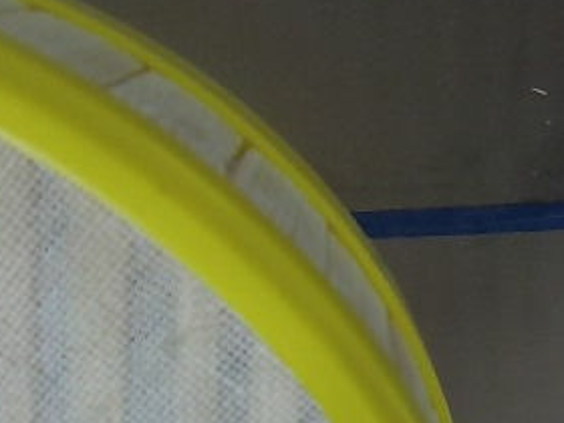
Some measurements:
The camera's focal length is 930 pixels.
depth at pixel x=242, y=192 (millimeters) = 108
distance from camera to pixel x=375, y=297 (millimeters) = 125
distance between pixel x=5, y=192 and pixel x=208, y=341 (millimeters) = 34
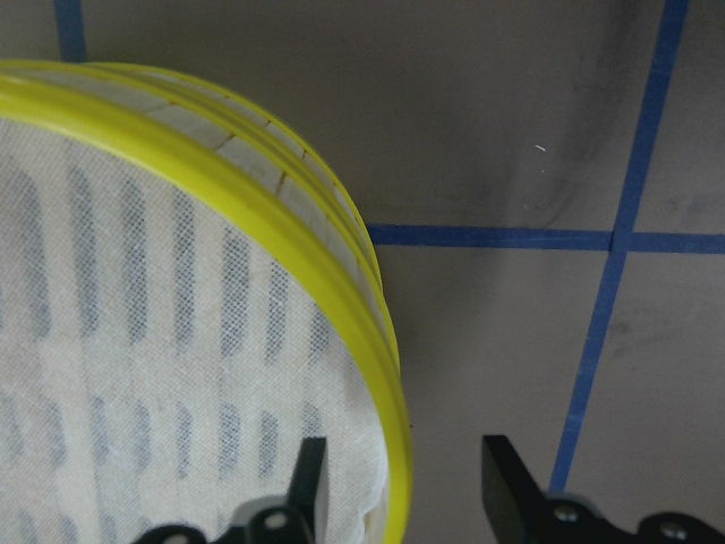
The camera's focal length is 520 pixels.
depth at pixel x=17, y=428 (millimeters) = 169
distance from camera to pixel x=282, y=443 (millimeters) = 176
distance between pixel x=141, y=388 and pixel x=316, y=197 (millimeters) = 84
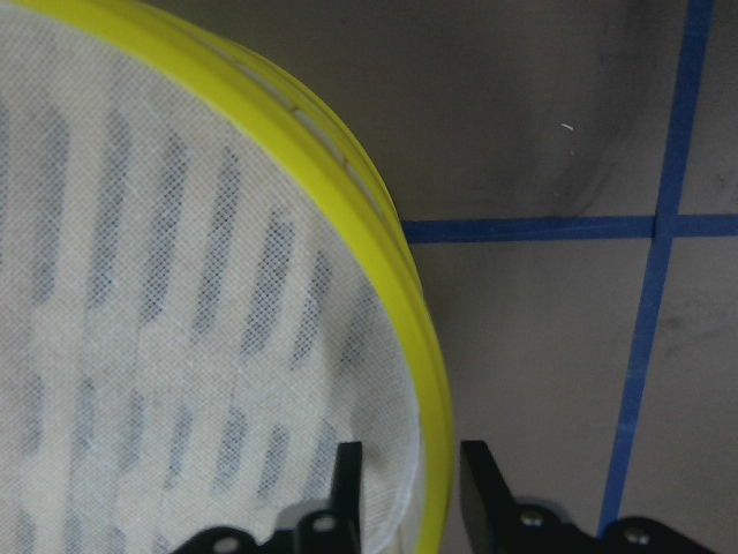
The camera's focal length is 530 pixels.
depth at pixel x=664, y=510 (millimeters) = 286
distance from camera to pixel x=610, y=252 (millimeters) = 234
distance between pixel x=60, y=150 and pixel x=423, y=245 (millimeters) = 143
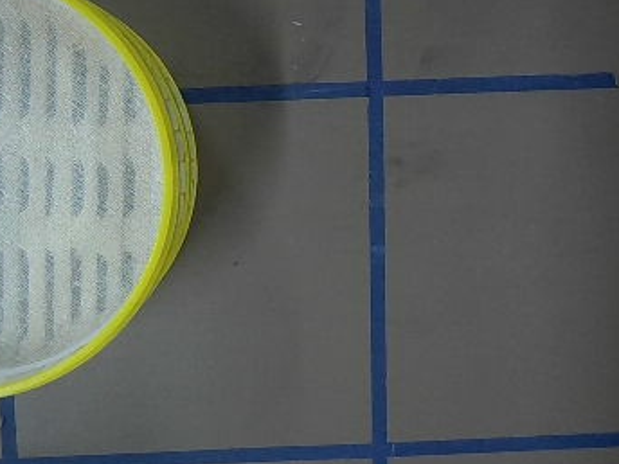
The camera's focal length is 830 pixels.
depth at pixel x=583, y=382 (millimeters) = 566
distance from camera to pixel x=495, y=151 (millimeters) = 536
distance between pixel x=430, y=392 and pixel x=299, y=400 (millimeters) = 87
